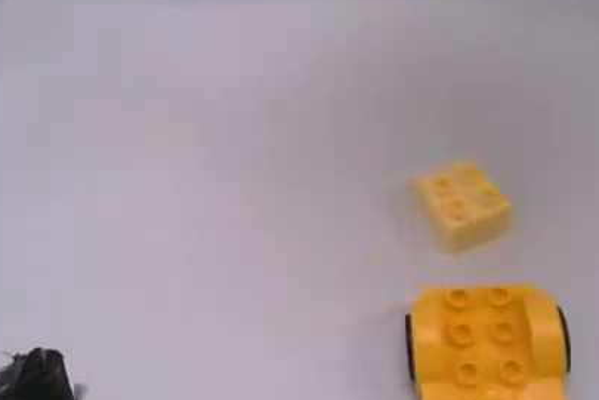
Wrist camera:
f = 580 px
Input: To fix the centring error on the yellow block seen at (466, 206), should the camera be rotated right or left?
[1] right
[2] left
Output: 1
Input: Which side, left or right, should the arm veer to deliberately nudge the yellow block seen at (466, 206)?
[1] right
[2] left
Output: 1
